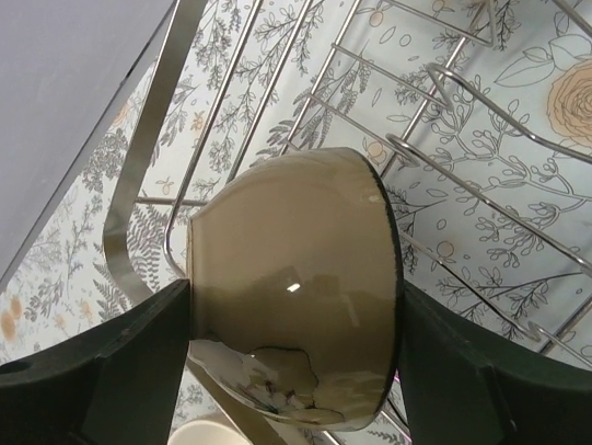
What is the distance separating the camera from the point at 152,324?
0.106 meters

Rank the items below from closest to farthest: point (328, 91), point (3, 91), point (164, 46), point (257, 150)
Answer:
point (164, 46)
point (328, 91)
point (257, 150)
point (3, 91)

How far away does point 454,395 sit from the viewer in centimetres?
8.9

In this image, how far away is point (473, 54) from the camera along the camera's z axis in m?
0.219

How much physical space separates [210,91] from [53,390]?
0.285 m

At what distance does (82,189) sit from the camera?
1.391ft

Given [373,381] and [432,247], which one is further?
[432,247]

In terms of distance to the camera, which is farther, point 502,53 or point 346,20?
point 346,20

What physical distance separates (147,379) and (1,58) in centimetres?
33.3

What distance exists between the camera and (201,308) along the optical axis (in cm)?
13.3

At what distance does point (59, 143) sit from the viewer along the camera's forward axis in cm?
42.6

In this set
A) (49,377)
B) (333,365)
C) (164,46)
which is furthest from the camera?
(164,46)

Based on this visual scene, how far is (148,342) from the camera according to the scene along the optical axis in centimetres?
10.3

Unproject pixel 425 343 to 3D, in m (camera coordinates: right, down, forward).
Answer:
(0.033, 0.031, 0.110)

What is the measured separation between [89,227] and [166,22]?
207mm

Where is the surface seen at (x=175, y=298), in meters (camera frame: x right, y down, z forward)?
(-0.035, 0.022, 0.125)

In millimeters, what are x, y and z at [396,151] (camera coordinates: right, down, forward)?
(57, -40, 244)

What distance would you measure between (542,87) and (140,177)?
0.647 feet

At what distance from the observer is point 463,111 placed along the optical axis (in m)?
0.224

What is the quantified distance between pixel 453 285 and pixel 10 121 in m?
0.386

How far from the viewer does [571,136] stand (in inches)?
7.80

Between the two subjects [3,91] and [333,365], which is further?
[3,91]

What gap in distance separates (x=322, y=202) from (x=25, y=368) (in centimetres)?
8.5
